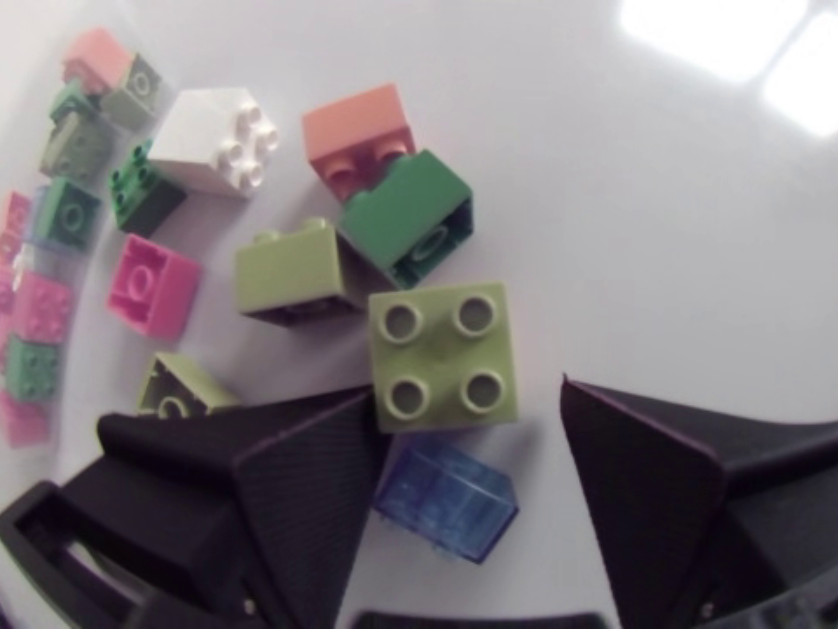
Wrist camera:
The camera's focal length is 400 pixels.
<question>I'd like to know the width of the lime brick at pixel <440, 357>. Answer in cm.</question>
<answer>3.0</answer>
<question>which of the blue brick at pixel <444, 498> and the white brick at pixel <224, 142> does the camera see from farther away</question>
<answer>white brick</answer>
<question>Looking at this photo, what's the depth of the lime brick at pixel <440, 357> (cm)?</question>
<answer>8.0</answer>
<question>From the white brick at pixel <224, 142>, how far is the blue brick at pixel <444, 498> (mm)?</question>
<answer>129</answer>
